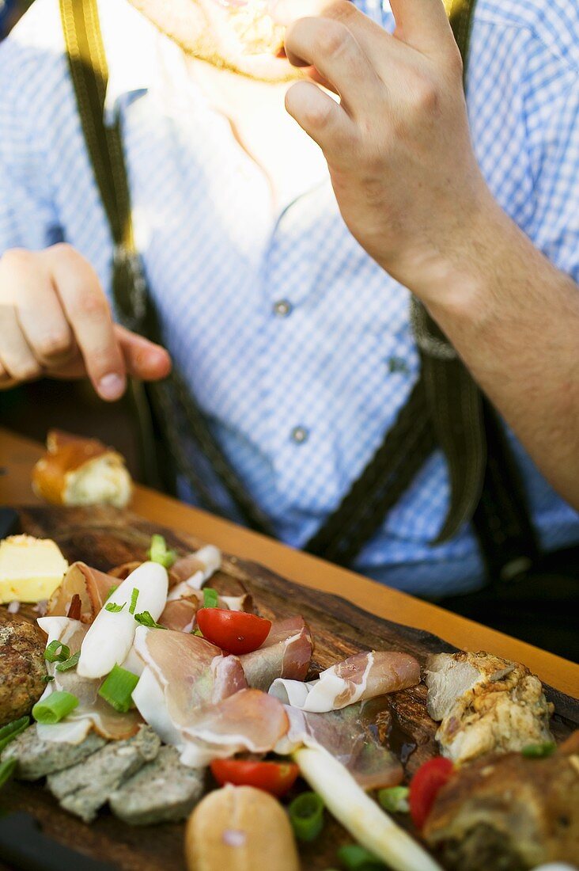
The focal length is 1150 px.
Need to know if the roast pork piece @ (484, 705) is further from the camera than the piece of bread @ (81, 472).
Nope

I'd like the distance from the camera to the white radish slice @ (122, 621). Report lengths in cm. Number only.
49.4

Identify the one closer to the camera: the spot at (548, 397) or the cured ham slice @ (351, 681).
cured ham slice @ (351, 681)

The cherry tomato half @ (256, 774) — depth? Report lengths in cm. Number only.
43.1

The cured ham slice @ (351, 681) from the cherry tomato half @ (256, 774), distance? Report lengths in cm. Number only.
6.5

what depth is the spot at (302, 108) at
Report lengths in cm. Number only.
47.9

